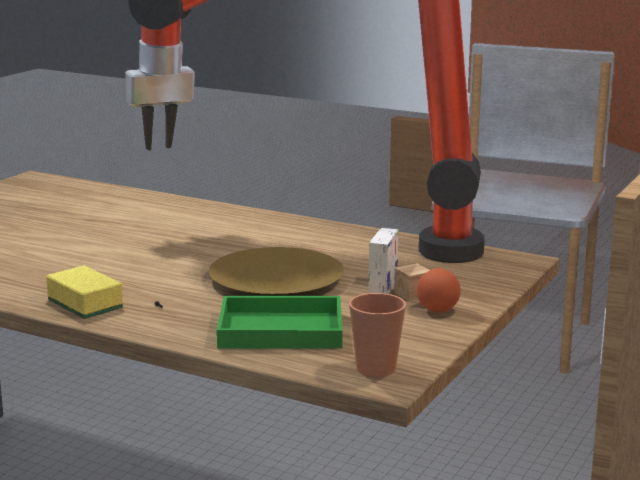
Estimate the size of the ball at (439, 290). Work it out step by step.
Real span: about 6.4 cm
Opposite edges: (439, 268), (439, 311)
Span in the image = 311 - 268 = 43 px
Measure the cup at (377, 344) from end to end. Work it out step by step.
Real span: about 11.4 cm
Opposite edges: (377, 293), (377, 376)
Span in the image = 376 - 293 = 83 px
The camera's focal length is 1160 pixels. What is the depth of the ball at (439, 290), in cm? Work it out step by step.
Distance from the camera = focal length * real span / span in the image = 1160 * 6.4 / 43 = 172.7 cm
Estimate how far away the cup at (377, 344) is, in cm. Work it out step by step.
Distance from the camera = focal length * real span / span in the image = 1160 * 11.4 / 83 = 159.3 cm
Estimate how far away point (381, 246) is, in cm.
180.1
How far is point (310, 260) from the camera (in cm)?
195.9
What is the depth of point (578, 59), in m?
3.41
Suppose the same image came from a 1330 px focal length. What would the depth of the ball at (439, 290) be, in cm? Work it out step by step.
Distance from the camera = focal length * real span / span in the image = 1330 * 6.4 / 43 = 198.0 cm
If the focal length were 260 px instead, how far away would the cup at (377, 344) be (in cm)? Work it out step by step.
Distance from the camera = focal length * real span / span in the image = 260 * 11.4 / 83 = 35.7 cm
